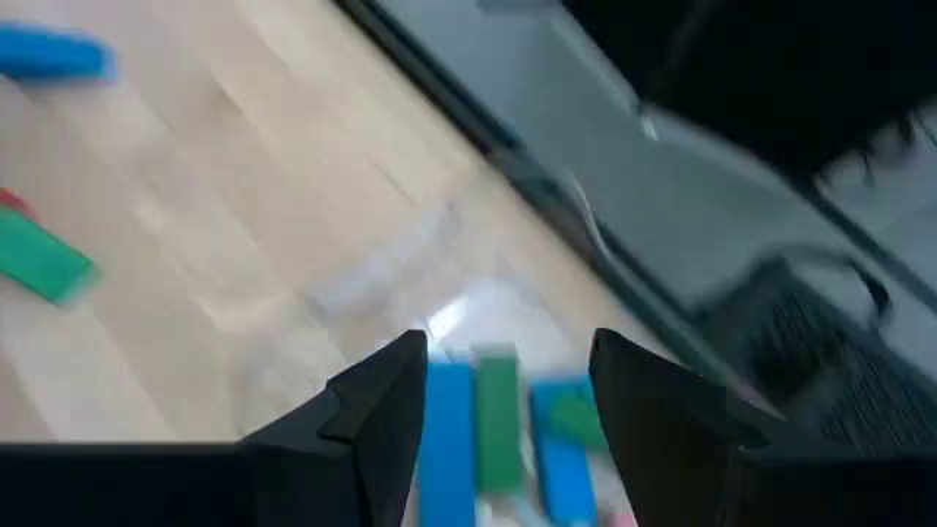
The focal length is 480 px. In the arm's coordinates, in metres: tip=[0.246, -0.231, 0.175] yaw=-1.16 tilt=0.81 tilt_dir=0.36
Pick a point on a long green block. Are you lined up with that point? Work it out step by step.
Long green block: pixel (499, 475)
Where the gripper would land, going straight down: (474, 428)
Error right in the image ≈ 0.013 m
Error up in the image ≈ -0.023 m
Image right, in the arm's axes = (cos(yaw), sin(yaw)) = (cos(-1.16), sin(-1.16)) = (0.399, -0.917)
Image up, in the arm's axes = (-sin(yaw), cos(yaw)) = (0.917, 0.399)
Move = error right · image right + error up · image up = 0.013 · (0.399, -0.917) + (-0.023) · (0.917, 0.399) = (-0.016, -0.021) m
Goal = tip + move = (0.246, -0.231) + (-0.016, -0.021) = (0.230, -0.252) m
Distance to move = √((-0.016)² + (-0.021)²) = 0.026 m
Lined up (within 0.02 m)? 0.026 ≥ 0.02, so no
